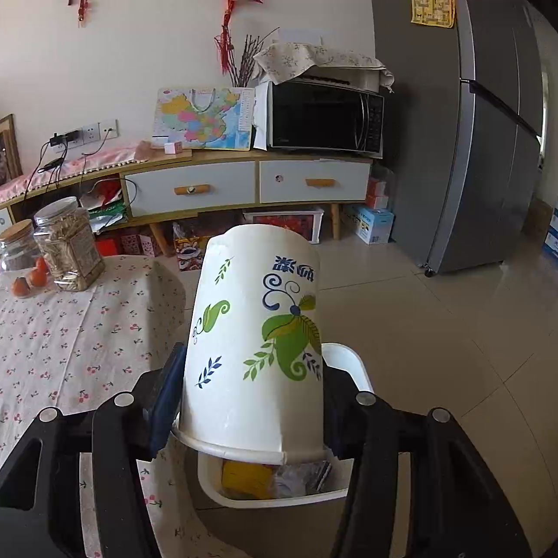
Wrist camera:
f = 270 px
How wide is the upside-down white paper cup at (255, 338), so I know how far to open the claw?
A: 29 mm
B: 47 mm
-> B: 47 mm
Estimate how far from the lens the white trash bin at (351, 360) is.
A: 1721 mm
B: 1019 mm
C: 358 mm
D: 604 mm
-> C: 358 mm
